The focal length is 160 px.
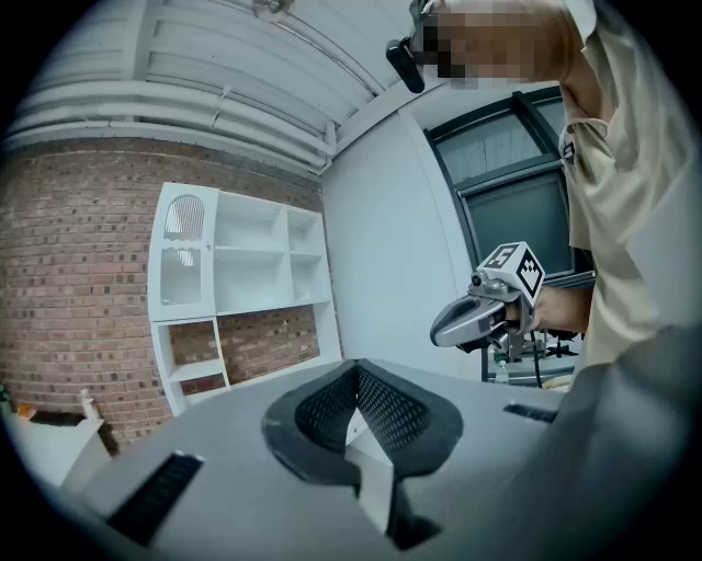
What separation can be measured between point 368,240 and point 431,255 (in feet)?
1.720

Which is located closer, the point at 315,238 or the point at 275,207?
the point at 275,207

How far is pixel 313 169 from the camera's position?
1481mm

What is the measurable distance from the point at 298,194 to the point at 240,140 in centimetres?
72.9

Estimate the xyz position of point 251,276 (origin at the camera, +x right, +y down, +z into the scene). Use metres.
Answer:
(-0.674, -0.016, 1.005)

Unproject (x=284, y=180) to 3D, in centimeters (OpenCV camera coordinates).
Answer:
(-66.9, -97.6, 142.0)

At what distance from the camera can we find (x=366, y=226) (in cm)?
132.8

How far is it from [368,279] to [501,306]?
1.160 m

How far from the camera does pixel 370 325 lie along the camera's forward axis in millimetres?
1313

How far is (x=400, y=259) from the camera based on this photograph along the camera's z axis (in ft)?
3.745

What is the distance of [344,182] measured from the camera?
1488 millimetres

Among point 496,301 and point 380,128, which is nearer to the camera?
point 496,301

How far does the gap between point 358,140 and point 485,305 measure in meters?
1.843

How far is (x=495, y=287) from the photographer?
191 millimetres

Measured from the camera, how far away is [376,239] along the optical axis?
1270mm

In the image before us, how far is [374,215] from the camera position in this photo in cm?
127.6

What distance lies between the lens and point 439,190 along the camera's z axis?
93.8 centimetres

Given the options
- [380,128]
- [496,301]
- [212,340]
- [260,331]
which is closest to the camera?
[496,301]

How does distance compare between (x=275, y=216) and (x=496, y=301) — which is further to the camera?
(x=275, y=216)

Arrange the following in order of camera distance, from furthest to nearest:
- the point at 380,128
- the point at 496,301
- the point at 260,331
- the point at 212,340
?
the point at 380,128 > the point at 260,331 > the point at 212,340 > the point at 496,301

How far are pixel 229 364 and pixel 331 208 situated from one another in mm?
1584

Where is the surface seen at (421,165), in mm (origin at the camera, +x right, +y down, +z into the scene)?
(497, -818, 1007)

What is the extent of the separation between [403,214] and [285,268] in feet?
2.905
